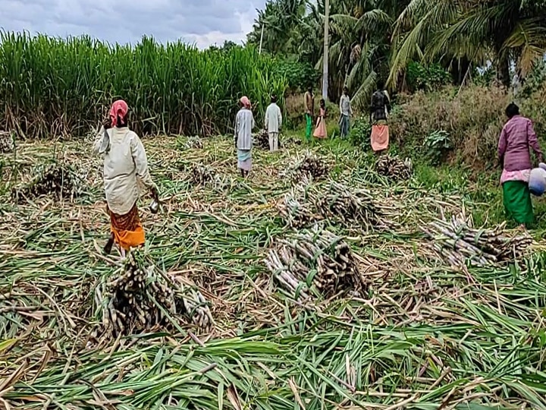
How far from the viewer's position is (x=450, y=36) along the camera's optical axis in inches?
367

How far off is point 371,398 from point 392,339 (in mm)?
490

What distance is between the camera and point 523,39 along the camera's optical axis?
323 inches

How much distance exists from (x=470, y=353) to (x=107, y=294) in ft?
6.60

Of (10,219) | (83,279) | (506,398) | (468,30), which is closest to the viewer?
(506,398)

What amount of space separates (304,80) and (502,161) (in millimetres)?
14632

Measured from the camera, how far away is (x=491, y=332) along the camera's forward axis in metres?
2.87

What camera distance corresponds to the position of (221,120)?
1301cm

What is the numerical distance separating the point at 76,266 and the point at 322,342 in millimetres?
2066

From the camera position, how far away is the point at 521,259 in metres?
3.97

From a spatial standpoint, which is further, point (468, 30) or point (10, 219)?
point (468, 30)

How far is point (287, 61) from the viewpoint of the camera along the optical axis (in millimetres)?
21203

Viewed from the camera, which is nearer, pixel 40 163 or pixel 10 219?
pixel 10 219

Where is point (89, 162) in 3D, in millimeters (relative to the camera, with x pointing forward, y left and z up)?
(8242, 2866, 668)

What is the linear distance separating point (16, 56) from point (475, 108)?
8662 millimetres

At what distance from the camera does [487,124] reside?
317 inches

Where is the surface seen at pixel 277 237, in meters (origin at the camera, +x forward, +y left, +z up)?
(4.53, -0.04, -0.28)

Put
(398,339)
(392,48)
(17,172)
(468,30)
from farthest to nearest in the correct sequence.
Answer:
(392,48) > (468,30) > (17,172) > (398,339)

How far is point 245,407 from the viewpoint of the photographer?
2.32 metres

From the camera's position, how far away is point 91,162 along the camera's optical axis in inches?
321

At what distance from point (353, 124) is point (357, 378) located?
10.8 metres

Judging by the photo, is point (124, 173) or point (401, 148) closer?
point (124, 173)

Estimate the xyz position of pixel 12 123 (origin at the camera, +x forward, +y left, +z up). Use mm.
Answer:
(10609, 5227, 1636)
